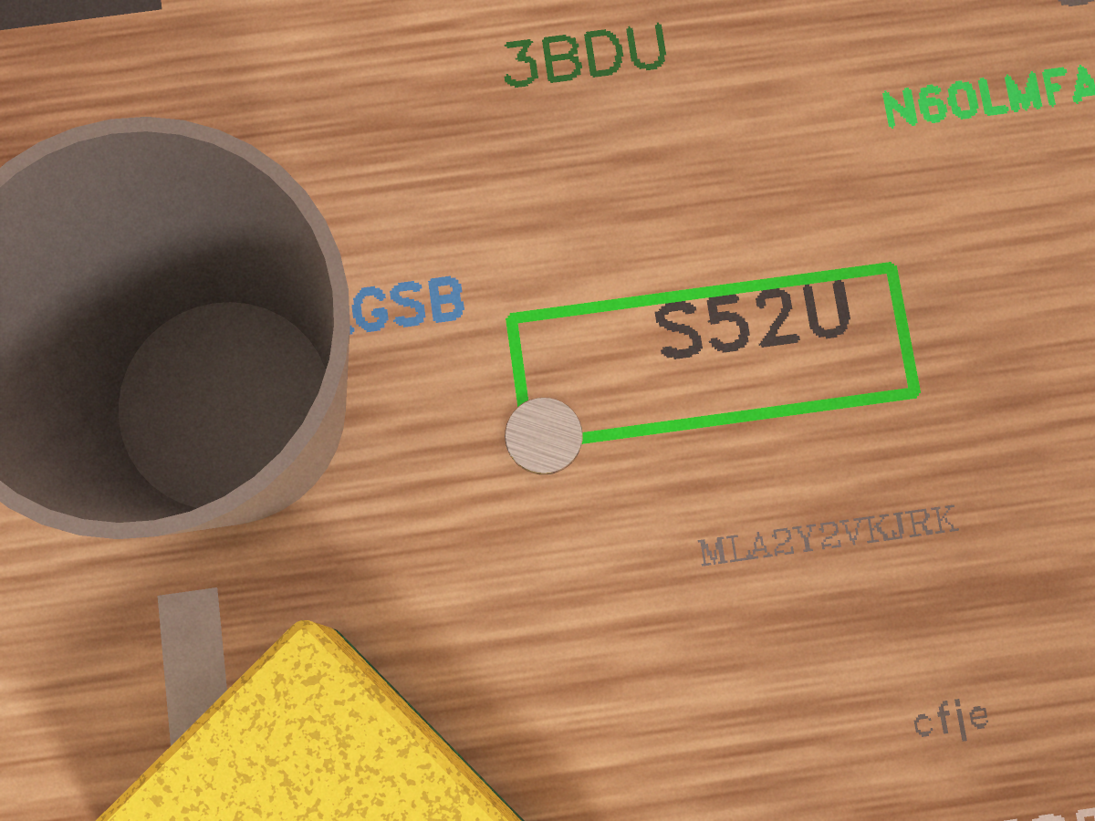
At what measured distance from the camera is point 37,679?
349 mm

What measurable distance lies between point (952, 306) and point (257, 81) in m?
0.18

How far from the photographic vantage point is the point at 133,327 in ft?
1.16

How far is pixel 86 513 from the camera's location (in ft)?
0.93

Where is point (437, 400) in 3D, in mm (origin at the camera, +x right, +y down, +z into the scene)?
(-27, -3, 361)

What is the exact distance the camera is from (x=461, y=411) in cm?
36.1

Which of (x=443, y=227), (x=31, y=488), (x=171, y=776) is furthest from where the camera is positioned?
(x=443, y=227)

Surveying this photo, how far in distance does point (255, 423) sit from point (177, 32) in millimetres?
105

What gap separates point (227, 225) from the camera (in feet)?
1.05

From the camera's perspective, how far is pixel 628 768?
34.4 cm

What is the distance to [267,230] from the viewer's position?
1.024 ft

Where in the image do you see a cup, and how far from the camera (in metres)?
[164,332], 0.360 metres

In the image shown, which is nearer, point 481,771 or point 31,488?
point 31,488

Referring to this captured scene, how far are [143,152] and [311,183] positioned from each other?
0.267 feet

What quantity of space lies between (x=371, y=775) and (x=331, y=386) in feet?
0.28

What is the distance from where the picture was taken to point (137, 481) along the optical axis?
0.35m

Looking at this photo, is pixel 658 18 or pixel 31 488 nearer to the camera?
pixel 31 488

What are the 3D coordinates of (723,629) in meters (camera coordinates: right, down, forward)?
(0.041, 0.051, 0.350)
